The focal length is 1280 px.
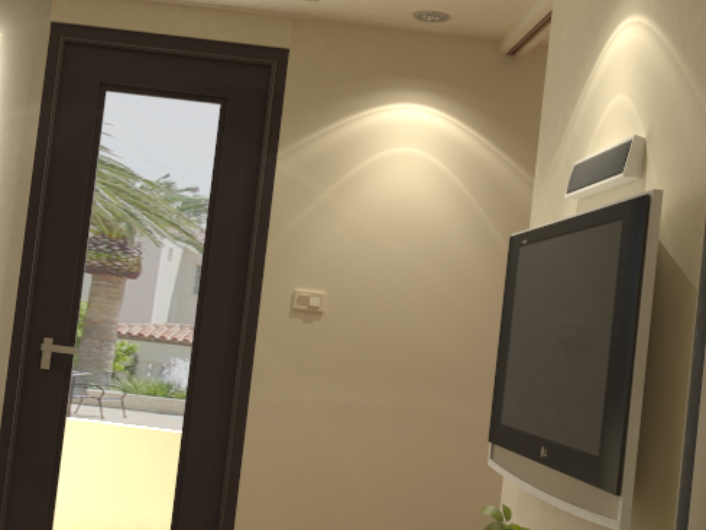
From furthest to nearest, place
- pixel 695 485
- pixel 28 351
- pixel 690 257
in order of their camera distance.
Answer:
1. pixel 28 351
2. pixel 690 257
3. pixel 695 485

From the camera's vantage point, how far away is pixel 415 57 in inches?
214

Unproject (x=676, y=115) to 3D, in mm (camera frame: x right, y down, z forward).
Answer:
(769, -359, 3180)

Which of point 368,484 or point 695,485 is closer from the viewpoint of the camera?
point 695,485

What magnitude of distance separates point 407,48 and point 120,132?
1.26 metres

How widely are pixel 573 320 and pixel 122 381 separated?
2454 millimetres

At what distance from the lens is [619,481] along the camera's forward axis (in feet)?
9.57

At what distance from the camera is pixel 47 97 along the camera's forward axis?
17.3 ft

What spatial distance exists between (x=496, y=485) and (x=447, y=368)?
52 cm

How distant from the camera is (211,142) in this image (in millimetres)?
5396

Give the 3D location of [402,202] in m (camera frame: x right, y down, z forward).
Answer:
(0.20, -0.26, 5.41)

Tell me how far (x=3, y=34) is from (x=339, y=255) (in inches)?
66.4

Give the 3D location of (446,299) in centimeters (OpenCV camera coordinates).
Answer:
(38, 14, 541)

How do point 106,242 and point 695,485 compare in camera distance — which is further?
point 106,242

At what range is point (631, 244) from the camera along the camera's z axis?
302cm

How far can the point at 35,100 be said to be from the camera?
5253 mm

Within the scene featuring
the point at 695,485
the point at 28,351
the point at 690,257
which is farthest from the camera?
the point at 28,351

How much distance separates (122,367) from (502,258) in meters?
1.65

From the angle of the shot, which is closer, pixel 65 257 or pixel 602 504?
pixel 602 504

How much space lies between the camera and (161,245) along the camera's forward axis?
17.6 feet

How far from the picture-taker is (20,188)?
523cm

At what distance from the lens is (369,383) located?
5.36m

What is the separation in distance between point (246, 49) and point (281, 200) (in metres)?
0.65
